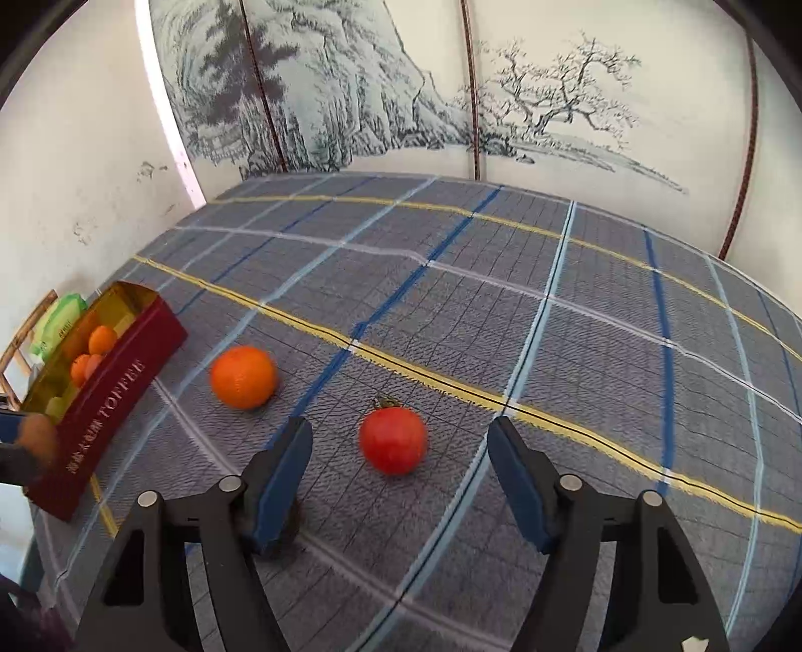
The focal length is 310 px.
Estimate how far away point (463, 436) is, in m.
0.150
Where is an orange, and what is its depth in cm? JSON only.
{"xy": [243, 376], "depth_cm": 15.9}
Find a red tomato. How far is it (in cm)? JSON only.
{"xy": [394, 440], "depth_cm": 12.9}
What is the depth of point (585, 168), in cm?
37.8
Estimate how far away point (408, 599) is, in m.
0.097
